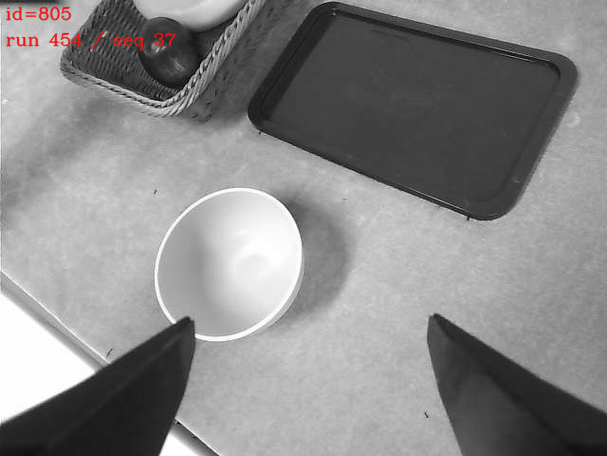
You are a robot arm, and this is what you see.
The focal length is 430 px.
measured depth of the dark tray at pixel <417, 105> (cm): 38.8
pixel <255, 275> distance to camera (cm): 37.5
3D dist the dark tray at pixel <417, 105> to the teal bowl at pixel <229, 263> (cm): 22.1
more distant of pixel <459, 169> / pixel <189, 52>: pixel <189, 52>
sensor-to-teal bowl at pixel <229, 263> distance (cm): 38.2
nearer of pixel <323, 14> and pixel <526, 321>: pixel <526, 321>
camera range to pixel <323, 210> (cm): 38.1
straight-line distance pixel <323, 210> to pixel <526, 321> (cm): 18.0
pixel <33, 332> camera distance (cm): 41.7
